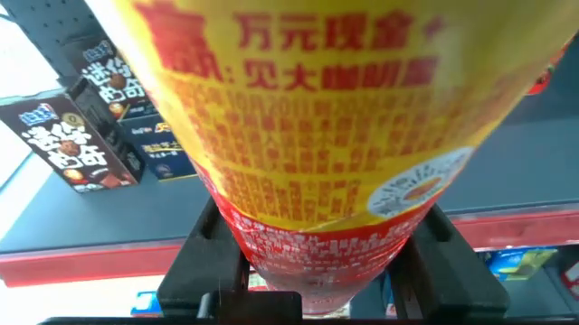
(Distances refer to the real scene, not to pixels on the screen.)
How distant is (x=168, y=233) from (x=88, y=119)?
0.157 meters

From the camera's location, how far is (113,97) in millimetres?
464

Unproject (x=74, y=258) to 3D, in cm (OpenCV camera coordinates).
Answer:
(-25.2, 10.5, 34.3)

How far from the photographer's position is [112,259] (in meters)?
0.343

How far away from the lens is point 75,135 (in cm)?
33.8

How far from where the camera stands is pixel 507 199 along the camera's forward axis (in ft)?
1.042

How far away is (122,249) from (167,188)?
94mm

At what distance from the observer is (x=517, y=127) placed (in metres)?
0.389

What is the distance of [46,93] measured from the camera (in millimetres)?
308

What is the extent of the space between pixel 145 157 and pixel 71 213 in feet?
0.412

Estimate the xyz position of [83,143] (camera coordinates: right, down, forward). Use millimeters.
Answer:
(-245, -29, 347)

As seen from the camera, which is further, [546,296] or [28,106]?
[546,296]

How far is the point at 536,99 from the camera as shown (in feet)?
1.392

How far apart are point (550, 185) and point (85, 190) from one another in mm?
574

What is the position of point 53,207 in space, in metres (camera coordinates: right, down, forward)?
(-0.317, 0.052, 0.393)

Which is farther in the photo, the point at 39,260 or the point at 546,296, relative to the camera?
the point at 546,296

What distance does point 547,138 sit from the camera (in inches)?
14.66

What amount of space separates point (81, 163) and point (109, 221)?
81 millimetres

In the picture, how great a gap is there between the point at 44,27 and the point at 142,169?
26.5 cm

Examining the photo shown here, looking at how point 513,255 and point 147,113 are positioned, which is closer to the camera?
point 147,113

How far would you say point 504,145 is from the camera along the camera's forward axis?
0.370 metres
